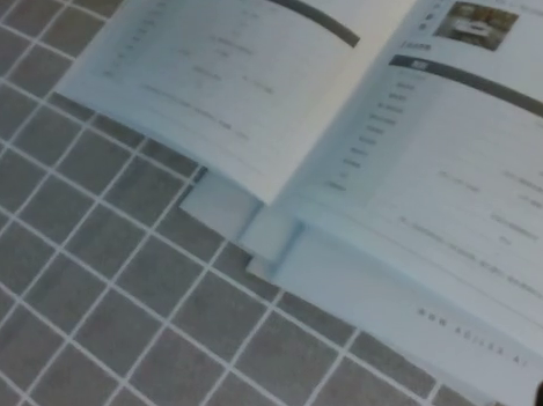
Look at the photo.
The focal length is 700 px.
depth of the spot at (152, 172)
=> 0.445 metres.
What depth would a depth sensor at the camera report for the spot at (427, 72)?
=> 0.381 metres.
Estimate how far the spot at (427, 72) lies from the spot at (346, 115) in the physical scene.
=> 0.049 metres.
